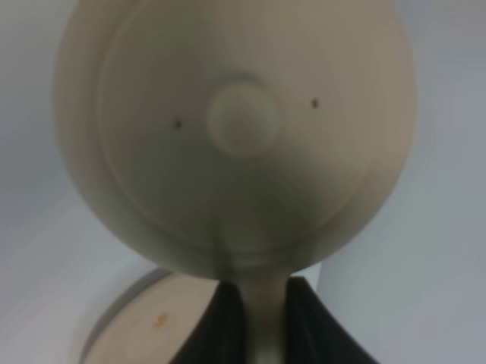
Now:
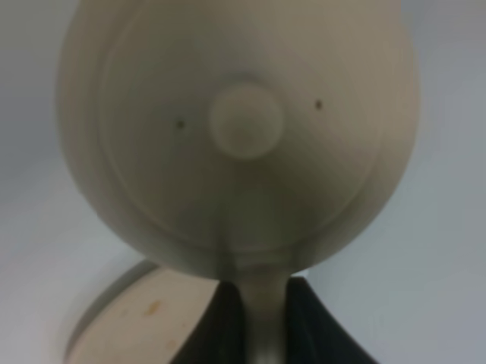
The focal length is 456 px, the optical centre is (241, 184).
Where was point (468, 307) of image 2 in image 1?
[474, 310]
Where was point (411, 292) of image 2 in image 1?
[418, 299]
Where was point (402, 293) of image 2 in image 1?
[409, 301]
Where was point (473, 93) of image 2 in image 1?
[452, 100]
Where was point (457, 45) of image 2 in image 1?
[431, 55]
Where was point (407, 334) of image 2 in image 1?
[418, 342]
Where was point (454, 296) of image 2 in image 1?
[459, 300]
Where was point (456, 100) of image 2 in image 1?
[437, 107]
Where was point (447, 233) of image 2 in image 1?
[445, 237]
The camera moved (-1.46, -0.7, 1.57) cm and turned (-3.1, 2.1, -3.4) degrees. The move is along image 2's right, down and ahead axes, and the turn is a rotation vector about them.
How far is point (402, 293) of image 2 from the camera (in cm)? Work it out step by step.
Same point in image 1: (409, 301)
Lens distortion: small
Corrected for the turn = (409, 301) rotated by (3.1, -2.1, 3.4) degrees = (382, 283)
Parallax in x = 382 - 402 = -20 px
Pixels from centre = 382 - 241 = 141 px
Depth = (focal length · move right - pixels from centre · move ahead) / parallax = (456 · (-1.46) - 141 · 1.57) / (-20) = (-665.76 - 221.37) / (-20) = -887.13 / (-20) = 44.4 cm
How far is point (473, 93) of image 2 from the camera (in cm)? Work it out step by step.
Same point in image 1: (452, 100)
Lens distortion: small
Corrected for the turn = (452, 100) rotated by (3.1, -2.1, 3.4) degrees = (439, 88)
Parallax in x = 439 - 473 = -34 px
Pixels from centre = 439 - 241 = 198 px
Depth = (focal length · move right - pixels from centre · move ahead) / parallax = (456 · (-1.46) - 198 · 1.57) / (-34) = (-665.76 - 310.86) / (-34) = -976.62 / (-34) = 28.7 cm
